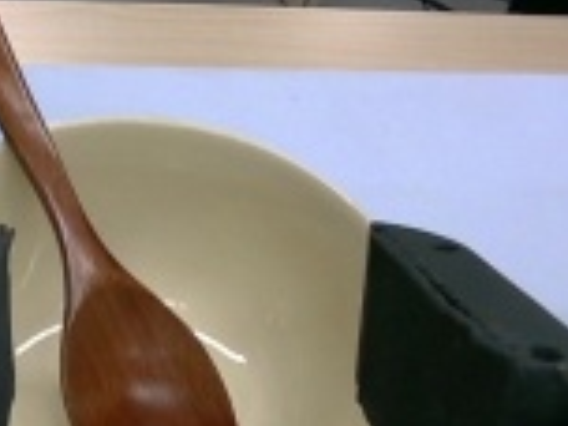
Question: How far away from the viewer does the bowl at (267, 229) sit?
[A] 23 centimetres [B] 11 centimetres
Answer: [A]

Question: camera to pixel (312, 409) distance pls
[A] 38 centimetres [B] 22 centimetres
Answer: [B]

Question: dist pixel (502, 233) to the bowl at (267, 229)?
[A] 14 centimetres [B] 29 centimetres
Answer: [A]

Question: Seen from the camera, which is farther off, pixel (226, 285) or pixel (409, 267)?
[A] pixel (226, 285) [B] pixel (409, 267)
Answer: [A]

